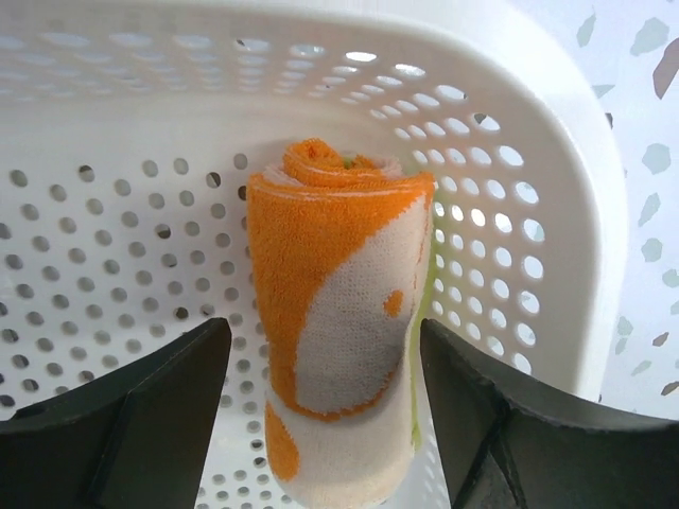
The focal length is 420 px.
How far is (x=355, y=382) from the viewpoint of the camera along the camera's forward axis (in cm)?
13.3

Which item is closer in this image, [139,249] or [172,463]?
[172,463]

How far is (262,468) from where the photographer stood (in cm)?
20.7

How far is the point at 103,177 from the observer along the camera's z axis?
0.466 ft

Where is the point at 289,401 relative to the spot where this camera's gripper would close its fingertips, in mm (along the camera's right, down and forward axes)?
(-11, 24, -10)

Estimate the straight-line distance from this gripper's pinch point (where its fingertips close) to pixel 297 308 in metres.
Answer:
0.027

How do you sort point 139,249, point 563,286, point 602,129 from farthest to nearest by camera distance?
point 139,249 > point 563,286 > point 602,129

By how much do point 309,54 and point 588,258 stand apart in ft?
0.266

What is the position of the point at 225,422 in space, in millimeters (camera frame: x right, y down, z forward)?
(-56, 76, 190)

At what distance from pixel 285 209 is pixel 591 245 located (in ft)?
0.252

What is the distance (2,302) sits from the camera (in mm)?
150

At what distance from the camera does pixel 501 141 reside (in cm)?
10.2

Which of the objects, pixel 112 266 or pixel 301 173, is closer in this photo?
pixel 301 173

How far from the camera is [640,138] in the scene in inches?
7.39

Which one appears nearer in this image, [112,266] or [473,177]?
[473,177]

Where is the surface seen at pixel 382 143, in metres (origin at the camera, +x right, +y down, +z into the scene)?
(0.013, -0.042, 0.154)

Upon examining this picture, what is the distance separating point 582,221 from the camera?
0.096m

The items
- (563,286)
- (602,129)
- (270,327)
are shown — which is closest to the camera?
(602,129)

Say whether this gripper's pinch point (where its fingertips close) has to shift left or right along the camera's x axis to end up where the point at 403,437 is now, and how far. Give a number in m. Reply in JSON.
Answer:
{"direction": "right", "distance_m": 0.029}

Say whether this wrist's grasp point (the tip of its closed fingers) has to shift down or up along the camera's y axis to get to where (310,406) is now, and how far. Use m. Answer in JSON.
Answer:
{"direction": "down", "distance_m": 0.025}

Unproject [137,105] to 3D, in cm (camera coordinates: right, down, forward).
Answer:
(-6.8, -4.9, 13.2)

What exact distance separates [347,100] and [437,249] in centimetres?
6.8

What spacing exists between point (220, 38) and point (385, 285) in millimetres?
75

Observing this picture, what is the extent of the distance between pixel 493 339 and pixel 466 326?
0.015m

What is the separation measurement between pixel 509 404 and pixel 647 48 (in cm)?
17.9

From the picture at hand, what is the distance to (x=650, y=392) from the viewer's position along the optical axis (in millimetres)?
260

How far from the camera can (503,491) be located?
7.5 centimetres
